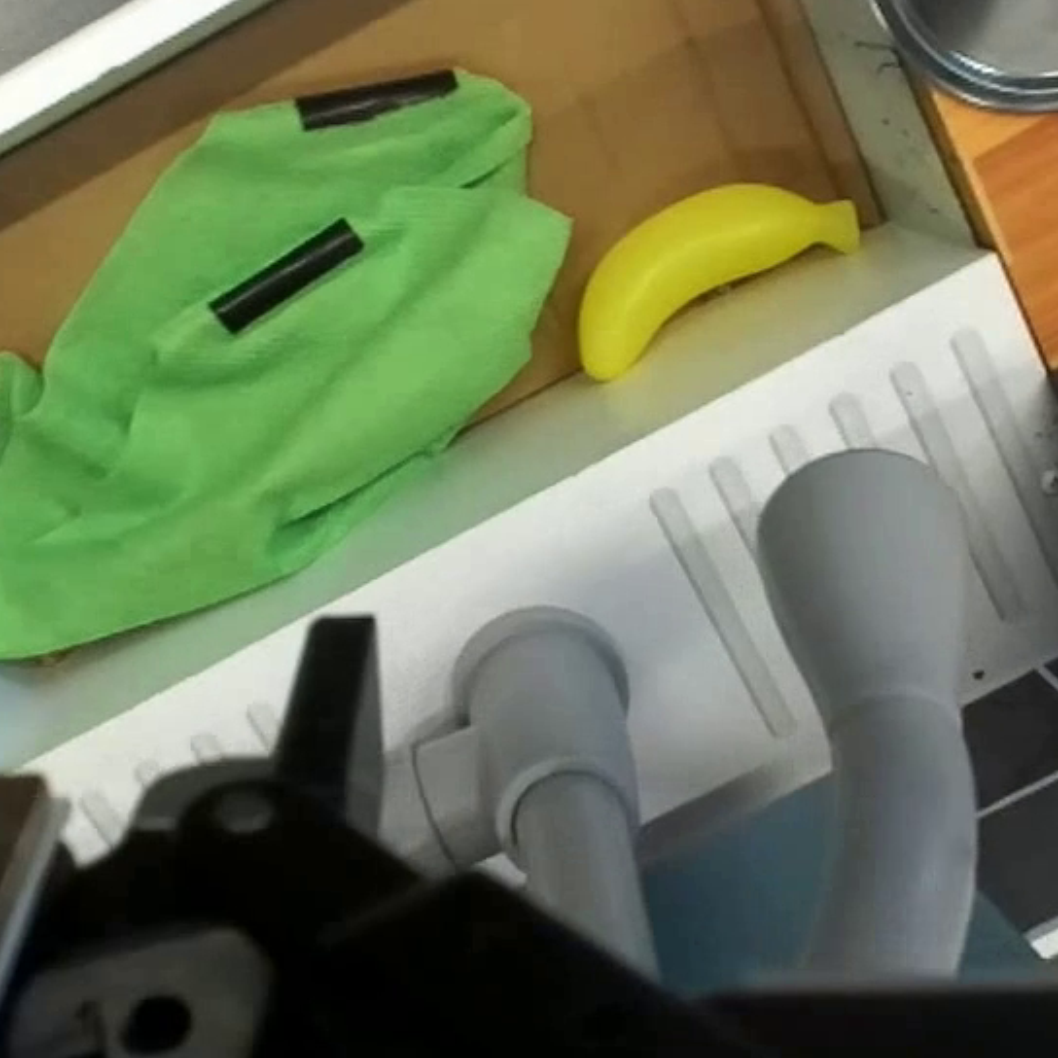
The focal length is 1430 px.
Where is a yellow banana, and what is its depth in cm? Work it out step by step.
Position in the image: (718, 236)
Opposite edges: (580, 325), (810, 201)
Size in pixels = √((810 - 580)² + (325 - 201)²) = 261 px
Actual size ≈ 8.2 cm
Depth = focal length × actual size / size in pixels = 1430 × 8.2 / 261 = 44.9 cm
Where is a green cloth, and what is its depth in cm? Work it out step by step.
Position in the image: (199, 450)
Opposite edges: (113, 248), (372, 506)
Size in pixels = √((372 - 113)² + (506 - 248)²) = 366 px
Actual size ≈ 11.7 cm
Depth = focal length × actual size / size in pixels = 1430 × 11.7 / 366 = 45.7 cm
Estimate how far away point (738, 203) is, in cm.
45.4
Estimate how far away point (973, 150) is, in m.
0.373
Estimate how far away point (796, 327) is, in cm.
41.3
